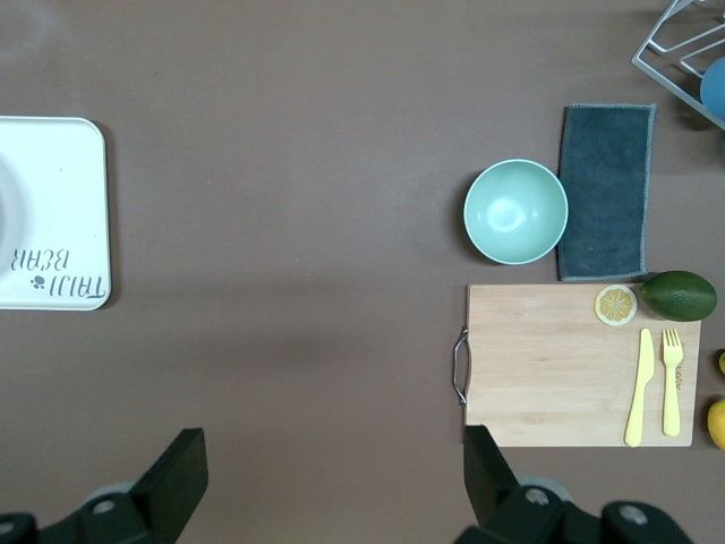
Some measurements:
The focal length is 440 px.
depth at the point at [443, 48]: 57.9 cm.
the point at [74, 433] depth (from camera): 63.8 cm.
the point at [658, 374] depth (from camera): 61.6 cm.
